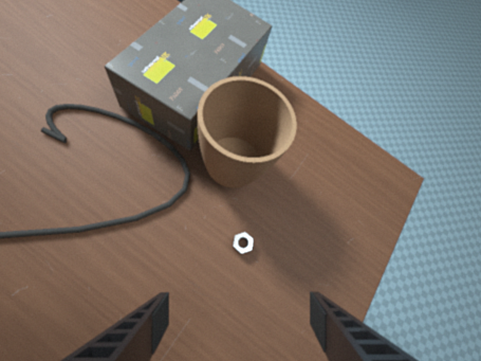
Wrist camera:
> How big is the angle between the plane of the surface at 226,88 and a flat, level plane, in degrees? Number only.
87
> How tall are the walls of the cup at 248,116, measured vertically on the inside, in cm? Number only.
8.6
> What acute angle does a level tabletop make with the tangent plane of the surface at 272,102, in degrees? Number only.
88
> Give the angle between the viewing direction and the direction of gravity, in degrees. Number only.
24
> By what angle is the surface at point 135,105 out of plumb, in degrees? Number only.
0
